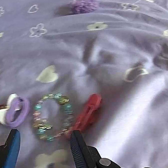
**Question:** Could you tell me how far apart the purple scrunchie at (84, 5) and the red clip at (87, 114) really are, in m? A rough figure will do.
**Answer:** My estimate is 0.27 meters.

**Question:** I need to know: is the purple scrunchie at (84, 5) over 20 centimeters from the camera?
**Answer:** yes

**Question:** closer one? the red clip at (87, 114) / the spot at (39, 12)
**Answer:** The red clip at (87, 114) is closer.

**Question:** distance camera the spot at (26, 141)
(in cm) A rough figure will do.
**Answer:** Roughly 17 centimeters.

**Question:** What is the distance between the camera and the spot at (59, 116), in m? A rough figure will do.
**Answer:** Maybe 0.18 meters.

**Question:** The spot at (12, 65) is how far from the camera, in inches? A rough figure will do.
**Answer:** That's 11 inches.

